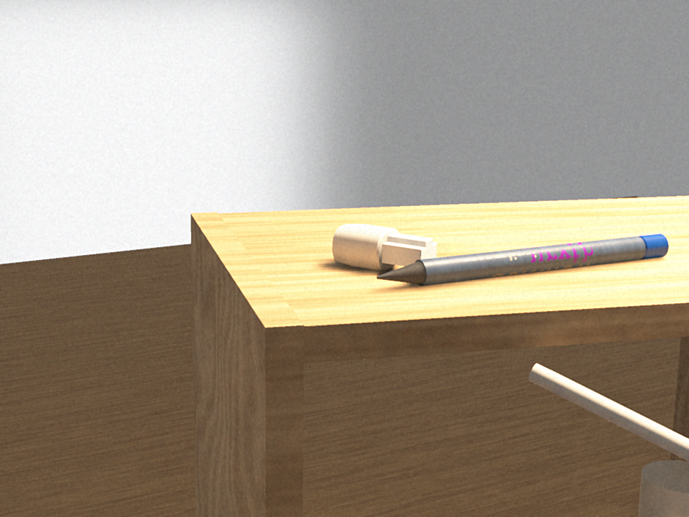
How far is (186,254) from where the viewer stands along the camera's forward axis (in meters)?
5.058

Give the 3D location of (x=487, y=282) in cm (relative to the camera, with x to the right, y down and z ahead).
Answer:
(4.7, 0.8, 38.2)

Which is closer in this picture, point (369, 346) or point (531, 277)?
point (369, 346)

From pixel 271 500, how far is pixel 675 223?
9.01 inches

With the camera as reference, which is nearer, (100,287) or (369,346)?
(369,346)

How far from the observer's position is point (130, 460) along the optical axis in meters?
2.896

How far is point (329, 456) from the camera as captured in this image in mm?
2941

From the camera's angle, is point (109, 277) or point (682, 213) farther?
point (109, 277)

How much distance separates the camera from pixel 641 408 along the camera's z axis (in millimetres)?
3300

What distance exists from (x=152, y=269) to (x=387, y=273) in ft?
14.743

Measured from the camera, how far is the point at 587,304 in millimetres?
358

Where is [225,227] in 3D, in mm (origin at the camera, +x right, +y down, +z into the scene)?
(-47, -12, 457)

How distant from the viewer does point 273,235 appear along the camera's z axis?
44.6cm

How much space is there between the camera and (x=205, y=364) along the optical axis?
459 millimetres

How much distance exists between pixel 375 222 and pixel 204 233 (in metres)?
0.072

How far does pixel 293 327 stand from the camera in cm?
32.9

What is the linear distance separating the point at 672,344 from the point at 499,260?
3681 millimetres

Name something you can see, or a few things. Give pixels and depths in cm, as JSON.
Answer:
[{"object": "plug", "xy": [379, 247], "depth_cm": 38.8}]
